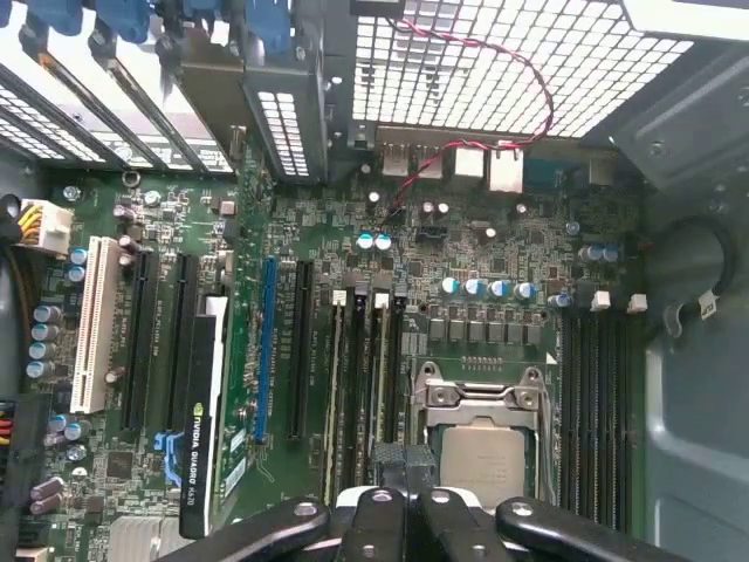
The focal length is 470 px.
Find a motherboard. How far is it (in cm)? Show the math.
Pixel: (284, 330)
Endpoints: (34, 355), (638, 355)
Span in pixels = 638 - 34 = 604 px
Actual span ~ 31.3 cm
Depth = focal length * actual span / span in pixels = 470 * 31.3 / 604 = 24.4 cm
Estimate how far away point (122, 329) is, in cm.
23.7
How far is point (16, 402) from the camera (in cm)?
20.9
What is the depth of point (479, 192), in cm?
24.2
